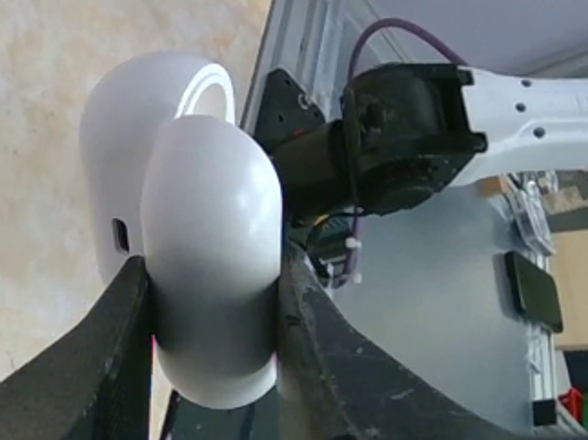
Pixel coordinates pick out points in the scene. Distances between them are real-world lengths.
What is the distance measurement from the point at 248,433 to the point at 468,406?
34.1 cm

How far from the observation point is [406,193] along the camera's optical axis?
50.3 cm

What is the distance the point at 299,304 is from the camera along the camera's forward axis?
12.2 centimetres

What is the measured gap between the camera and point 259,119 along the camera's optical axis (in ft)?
1.948

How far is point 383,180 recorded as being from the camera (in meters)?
0.501

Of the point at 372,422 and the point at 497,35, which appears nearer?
the point at 372,422

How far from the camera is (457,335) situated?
791 mm

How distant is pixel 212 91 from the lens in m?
0.137

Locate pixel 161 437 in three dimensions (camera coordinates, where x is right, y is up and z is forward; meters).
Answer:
(-0.074, -0.120, 0.436)

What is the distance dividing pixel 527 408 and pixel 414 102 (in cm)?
51.5

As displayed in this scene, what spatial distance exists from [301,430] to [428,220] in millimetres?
720

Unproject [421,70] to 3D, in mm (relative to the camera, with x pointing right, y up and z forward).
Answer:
(79, 95, 503)

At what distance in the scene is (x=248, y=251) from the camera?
0.410 ft

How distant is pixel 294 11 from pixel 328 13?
0.209ft

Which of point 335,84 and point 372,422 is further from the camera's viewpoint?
point 335,84

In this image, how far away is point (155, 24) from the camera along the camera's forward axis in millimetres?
525

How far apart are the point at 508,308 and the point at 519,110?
460mm

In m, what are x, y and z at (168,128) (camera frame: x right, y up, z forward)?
(-0.020, 0.015, 0.125)

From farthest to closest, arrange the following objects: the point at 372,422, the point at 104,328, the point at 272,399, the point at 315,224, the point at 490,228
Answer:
1. the point at 490,228
2. the point at 315,224
3. the point at 272,399
4. the point at 104,328
5. the point at 372,422

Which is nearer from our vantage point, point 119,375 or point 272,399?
point 119,375

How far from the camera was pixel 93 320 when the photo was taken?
0.363ft

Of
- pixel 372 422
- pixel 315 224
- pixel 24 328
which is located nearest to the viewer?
pixel 372 422
